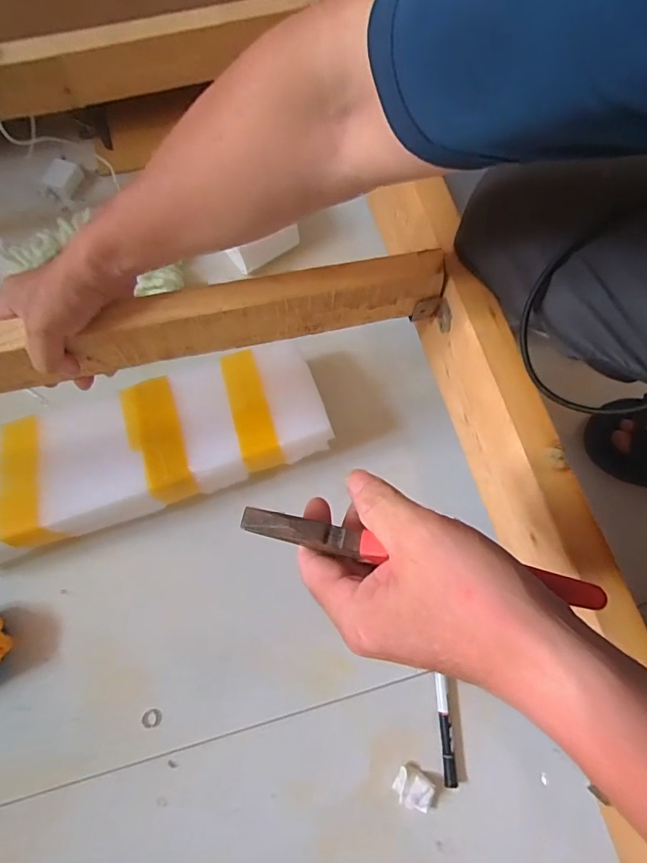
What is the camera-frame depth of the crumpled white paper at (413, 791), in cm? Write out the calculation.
Edge pixels: (393, 780), (434, 800)
True size across the view: about 5.4 cm
Size in the image = sqrt((434 - 393)^2 + (800 - 780)^2) = 46 px
Focal length: about 460 px
Distance from the camera = focal length * true size / size in the image = 460 * 5.4 / 46 = 54.0 cm
